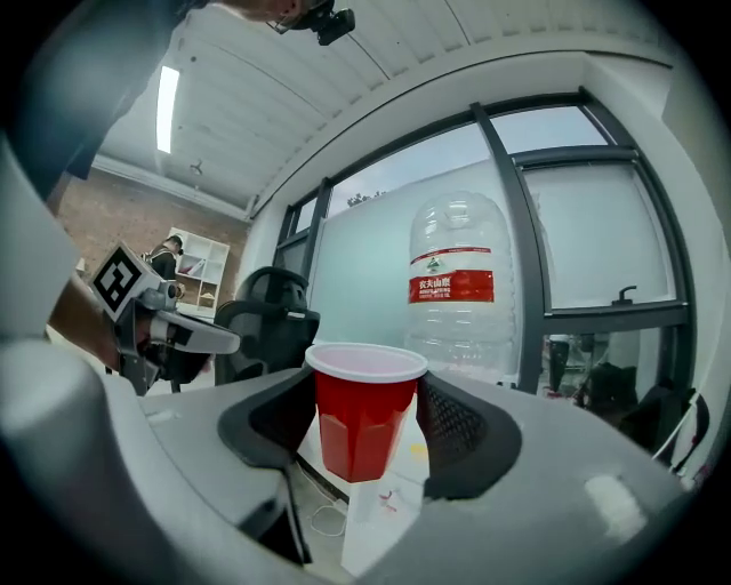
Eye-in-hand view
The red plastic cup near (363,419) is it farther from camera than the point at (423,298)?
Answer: no
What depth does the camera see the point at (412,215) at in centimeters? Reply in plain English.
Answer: The z-distance from the camera to the point at (412,215) is 102.6 cm.
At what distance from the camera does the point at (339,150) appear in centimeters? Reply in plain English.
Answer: The depth of the point at (339,150) is 139.5 cm.
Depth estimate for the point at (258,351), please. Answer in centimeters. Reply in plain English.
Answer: The depth at the point at (258,351) is 53.4 cm.
